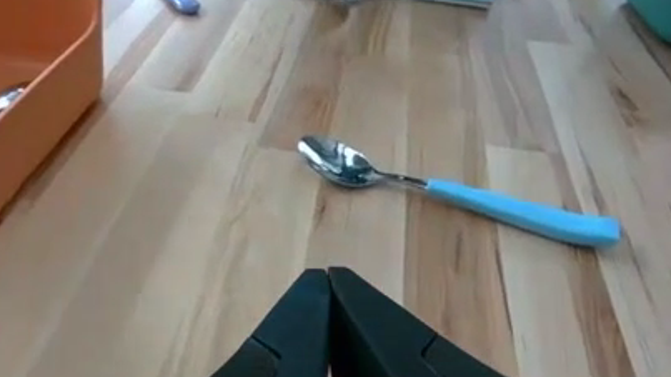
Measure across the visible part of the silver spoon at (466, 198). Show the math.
Physical size: about 15.3 cm
Opposite edges: (301, 152), (616, 241)
Apparent size = sqrt((616 - 301)^2 + (241 - 152)^2) = 327 px
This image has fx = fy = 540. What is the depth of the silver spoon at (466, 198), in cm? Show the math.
Depth = focal length * physical size / apparent size = 540 * 15.3 / 327 = 25.3 cm
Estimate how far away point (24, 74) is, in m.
0.340
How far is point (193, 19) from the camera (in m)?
0.419
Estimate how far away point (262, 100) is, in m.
0.334
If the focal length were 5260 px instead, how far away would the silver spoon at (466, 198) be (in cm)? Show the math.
Depth = focal length * physical size / apparent size = 5260 * 15.3 / 327 = 246.1 cm
